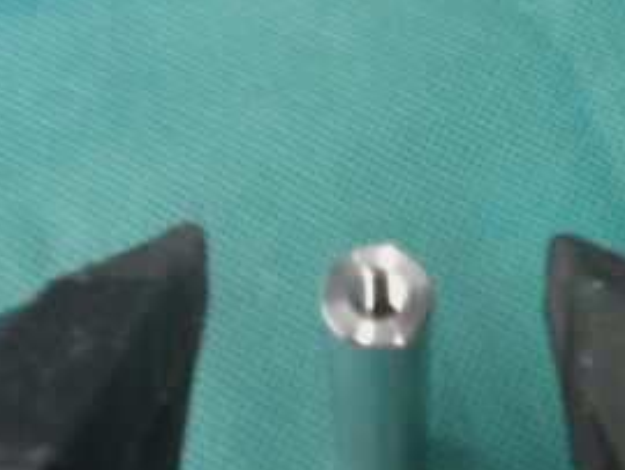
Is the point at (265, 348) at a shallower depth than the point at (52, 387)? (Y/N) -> N
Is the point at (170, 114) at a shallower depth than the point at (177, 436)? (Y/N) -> N
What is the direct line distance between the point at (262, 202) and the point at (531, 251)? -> It's about 39 mm.
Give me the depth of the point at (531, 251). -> I'd estimate 211 mm.
